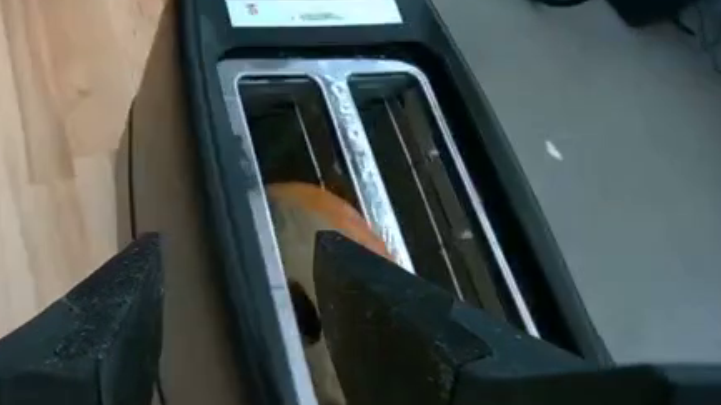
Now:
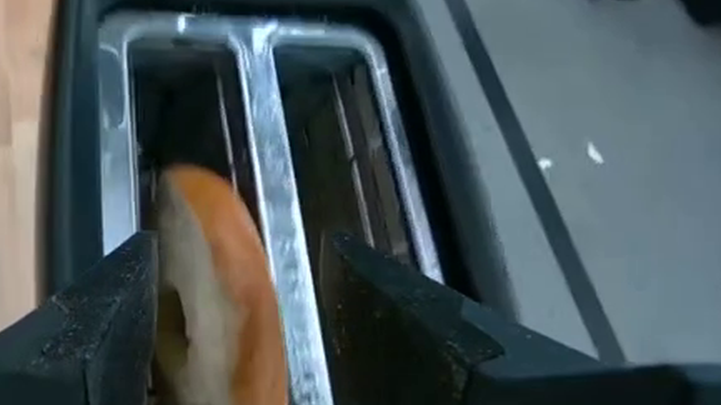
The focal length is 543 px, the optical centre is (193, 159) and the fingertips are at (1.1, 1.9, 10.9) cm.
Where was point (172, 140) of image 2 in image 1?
[268, 163]
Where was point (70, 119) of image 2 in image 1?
[214, 151]
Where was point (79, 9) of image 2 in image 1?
[200, 62]
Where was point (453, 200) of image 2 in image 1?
[509, 193]
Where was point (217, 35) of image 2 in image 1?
[303, 74]
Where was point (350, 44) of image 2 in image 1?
[405, 73]
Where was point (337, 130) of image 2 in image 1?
[396, 143]
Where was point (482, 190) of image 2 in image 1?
[529, 183]
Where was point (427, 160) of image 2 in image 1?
[482, 164]
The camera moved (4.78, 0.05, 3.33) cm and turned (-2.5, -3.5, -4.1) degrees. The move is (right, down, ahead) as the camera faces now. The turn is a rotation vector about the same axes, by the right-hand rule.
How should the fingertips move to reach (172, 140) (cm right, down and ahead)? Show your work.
In image 1: (268, 163)
Lens distortion: small
With the camera's turn undone = (268, 163) rotated by (2.5, 3.5, 4.1) degrees = (303, 146)
Disparity in x = 303 - 172 = 131 px
Pixels from centre = 303 - 193 = 110 px
Depth = (focal length · move right - pixels from centre · move ahead) / disparity = (543 · 4.78 - 110 · 3.33) / 131 = (2595.54 - 366.3) / 131 = 2229.24 / 131 = 17.0 cm
Right of the camera = (x - centre x) · depth / focal length = (172 - 193) · 17.0 / 543 = -0.7 cm
Down from the camera = (y - centre y) · depth / focal length = (140 - 159) · 17.0 / 543 = -0.6 cm
Offset = (right, down, depth) - fingertips = (-0.7, -0.6, 17.0) - (1.1, 1.9, 10.9) = (-1.8, -2.5, 6.1) cm
Between the fingers? no
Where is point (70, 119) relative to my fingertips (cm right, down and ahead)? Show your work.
In image 1: (214, 151)
Lens distortion: small
With the camera's turn undone = (214, 151) rotated by (2.5, 3.5, 4.1) degrees = (249, 130)
Disparity in x = 249 - 70 = 179 px
Pixels from centre = 249 - 193 = 56 px
Depth = (focal length · move right - pixels from centre · move ahead) / disparity = (543 · 4.78 - 56 · 3.33) / 179 = (2595.54 - 186.48) / 179 = 2409.06 / 179 = 13.5 cm
Right of the camera = (x - centre x) · depth / focal length = (70 - 193) · 13.5 / 543 = -3.1 cm
Down from the camera = (y - centre y) · depth / focal length = (119 - 159) · 13.5 / 543 = -1.0 cm
Offset = (right, down, depth) - fingertips = (-3.1, -1.0, 13.5) - (1.1, 1.9, 10.9) = (-4.2, -2.9, 2.6) cm
Between the fingers? no
